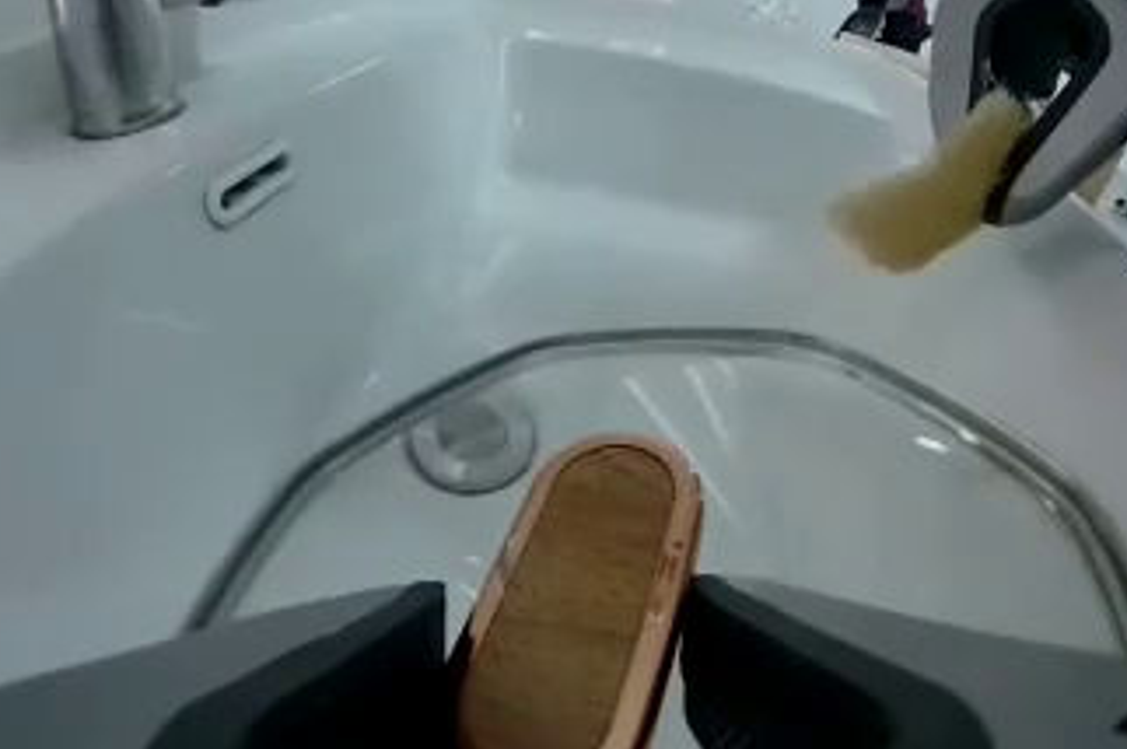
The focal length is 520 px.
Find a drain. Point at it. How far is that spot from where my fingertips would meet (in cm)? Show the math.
Where the fingertips would meet: at (596, 571), depth ~ 11.0 cm
Drain: at (463, 449), depth ~ 25.2 cm
Ahead = object depth - fingertip depth = 25.2 - 11.0 = 14.2 cm
Right of the fingertips ~ -5.6 cm
Down from the fingertips ~ 0.6 cm
Straight-line distance = sqrt(ahead**2 + right**2 + down**2) = sqrt(14.2**2 + (-5.6)**2 + 0.6**2) = 15.3 cm
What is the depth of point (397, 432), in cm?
25.2
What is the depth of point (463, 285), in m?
0.340
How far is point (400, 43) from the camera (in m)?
0.292
